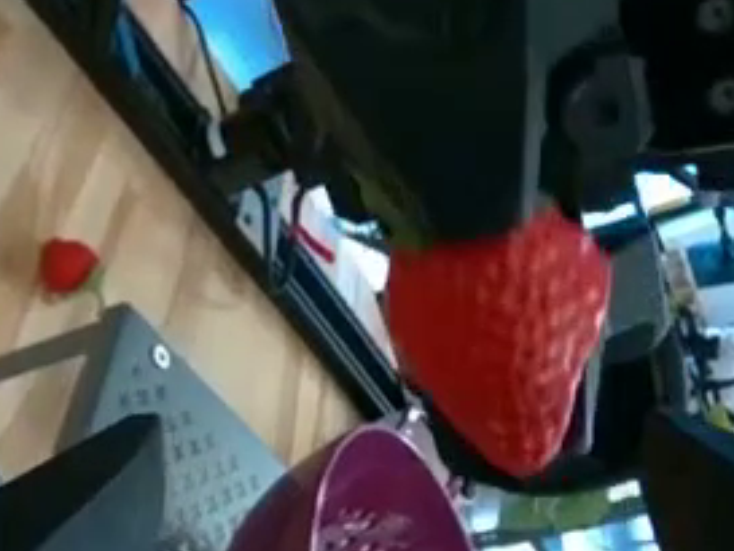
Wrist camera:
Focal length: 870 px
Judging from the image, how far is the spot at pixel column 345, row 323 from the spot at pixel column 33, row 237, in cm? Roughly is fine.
The distance is about 37 cm.
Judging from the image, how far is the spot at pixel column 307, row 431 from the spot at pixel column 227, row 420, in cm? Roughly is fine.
The distance is about 37 cm.
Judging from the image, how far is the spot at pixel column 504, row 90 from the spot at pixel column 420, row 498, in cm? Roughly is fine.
The distance is about 24 cm.
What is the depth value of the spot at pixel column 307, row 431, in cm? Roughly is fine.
I'd say 72 cm.
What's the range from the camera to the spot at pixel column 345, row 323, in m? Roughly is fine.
Looks like 0.82 m.
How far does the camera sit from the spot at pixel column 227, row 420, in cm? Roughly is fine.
The camera is 36 cm from the spot at pixel column 227, row 420.
